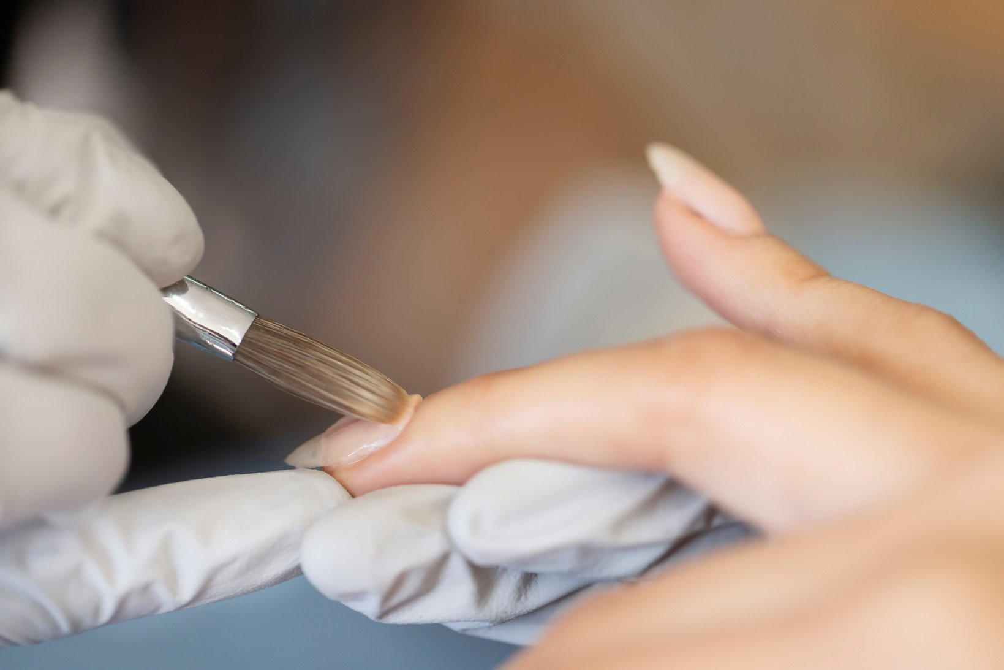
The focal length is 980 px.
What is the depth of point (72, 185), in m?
0.099
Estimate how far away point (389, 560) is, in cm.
9.9
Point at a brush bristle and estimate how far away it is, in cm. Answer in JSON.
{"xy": [318, 373], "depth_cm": 11.8}
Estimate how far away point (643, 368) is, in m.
0.097
